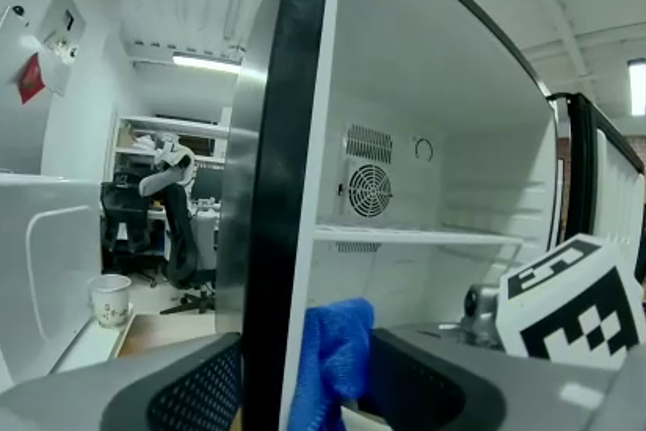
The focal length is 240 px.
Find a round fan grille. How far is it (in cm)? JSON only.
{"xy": [369, 191], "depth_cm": 35.0}
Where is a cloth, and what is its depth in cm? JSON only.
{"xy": [334, 331], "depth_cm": 12.4}
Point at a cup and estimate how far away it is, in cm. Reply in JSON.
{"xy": [112, 289], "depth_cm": 35.2}
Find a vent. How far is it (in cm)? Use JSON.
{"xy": [366, 144], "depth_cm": 36.0}
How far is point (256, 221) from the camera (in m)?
0.10
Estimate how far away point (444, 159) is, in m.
0.41
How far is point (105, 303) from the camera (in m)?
0.32
